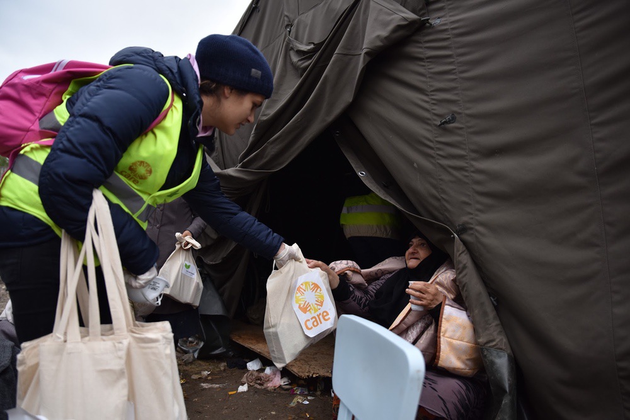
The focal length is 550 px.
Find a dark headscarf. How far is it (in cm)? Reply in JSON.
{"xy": [400, 282], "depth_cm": 209.4}
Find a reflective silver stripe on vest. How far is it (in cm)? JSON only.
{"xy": [111, 184], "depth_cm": 123.1}
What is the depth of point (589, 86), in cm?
145.4
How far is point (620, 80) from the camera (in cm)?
140.4
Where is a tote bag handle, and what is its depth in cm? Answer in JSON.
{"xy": [108, 272], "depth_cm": 115.1}
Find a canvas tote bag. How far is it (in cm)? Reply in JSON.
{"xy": [297, 309], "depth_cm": 189.3}
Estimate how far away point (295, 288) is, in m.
1.903
